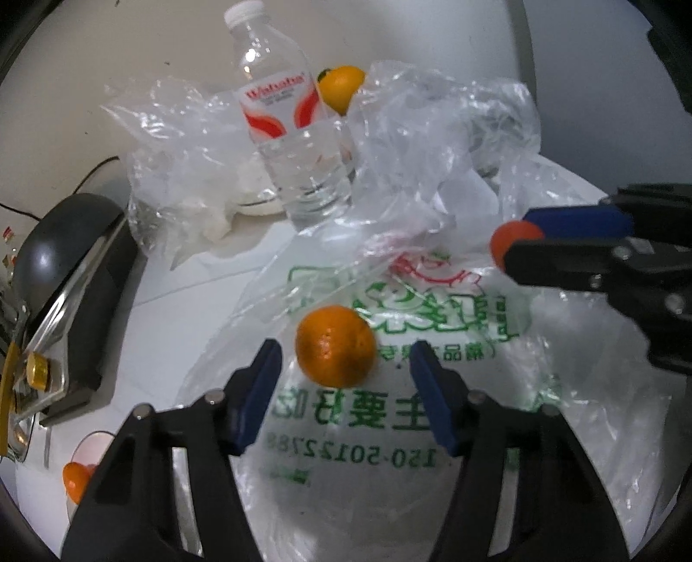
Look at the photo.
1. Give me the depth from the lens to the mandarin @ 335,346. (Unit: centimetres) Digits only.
12.5
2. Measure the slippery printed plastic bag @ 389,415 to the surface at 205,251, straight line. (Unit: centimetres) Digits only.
28.7
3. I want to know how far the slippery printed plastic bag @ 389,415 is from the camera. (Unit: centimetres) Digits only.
12.9
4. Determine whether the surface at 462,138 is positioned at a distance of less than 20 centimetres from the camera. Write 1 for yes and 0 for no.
1
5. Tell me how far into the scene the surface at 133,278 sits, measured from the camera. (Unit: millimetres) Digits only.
326
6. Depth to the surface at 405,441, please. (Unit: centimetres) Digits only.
11.6
